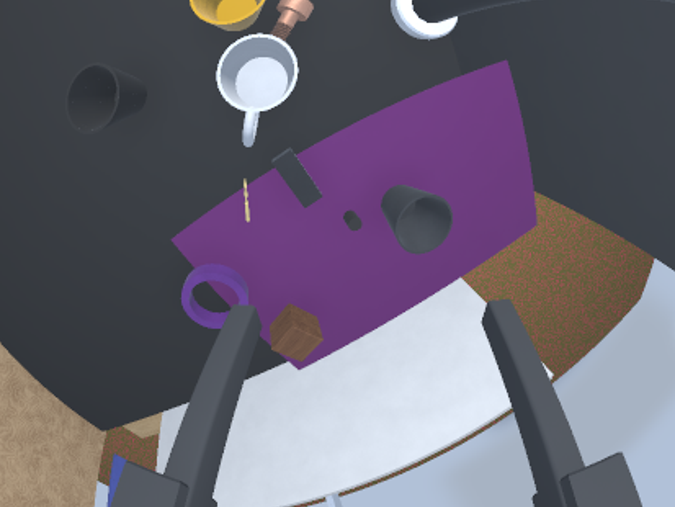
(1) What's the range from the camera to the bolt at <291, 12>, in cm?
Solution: 24.1cm or so.
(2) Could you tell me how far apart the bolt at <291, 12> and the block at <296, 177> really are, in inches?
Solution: About 7.7in, straight-line.
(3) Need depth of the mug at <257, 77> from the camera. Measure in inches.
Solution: Close to 11.5in.
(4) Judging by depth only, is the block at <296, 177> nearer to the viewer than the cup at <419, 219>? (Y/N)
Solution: Y
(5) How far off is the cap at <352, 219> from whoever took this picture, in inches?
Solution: The camera is 14.9in from the cap at <352, 219>.
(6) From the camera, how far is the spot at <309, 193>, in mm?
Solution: The depth is 359mm.
